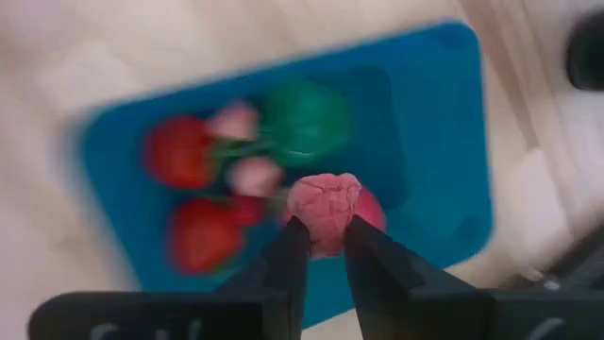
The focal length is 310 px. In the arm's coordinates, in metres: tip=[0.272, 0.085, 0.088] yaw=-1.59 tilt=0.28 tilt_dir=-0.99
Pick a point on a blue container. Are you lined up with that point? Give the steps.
Blue container: pixel (406, 76)
Spot straight below the gripper: (329, 222)
Offset right in the image ≈ 0.077 m
Offset up in the image ≈ 0.059 m
Image right, in the arm's axes = (cos(yaw), sin(yaw)) = (cos(-1.59), sin(-1.59)) = (-0.019, -1.000)
Image up, in the arm's axes = (-sin(yaw), cos(yaw)) = (1.000, -0.019)
Move = offset right × image right + offset up × image up = 0.077 × (-0.019, -1.000) + 0.059 × (1.000, -0.019) = (0.058, -0.078) m
Goal = tip + move = (0.272, 0.085) + (0.058, -0.078) = (0.330, 0.007) m
Length of the move = √(0.058² + (-0.078)²) = 0.097 m
Lined up (within 0.02 m)? 0.097 ≥ 0.02, so no
